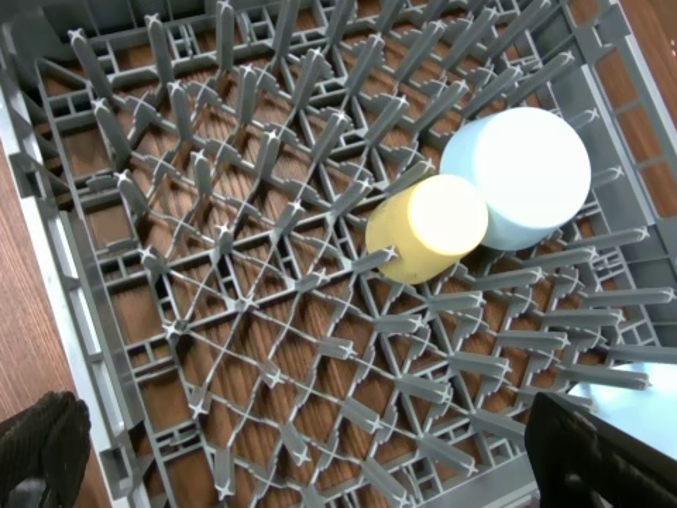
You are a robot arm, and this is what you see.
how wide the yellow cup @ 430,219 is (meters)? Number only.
0.067
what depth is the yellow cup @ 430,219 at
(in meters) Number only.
0.309
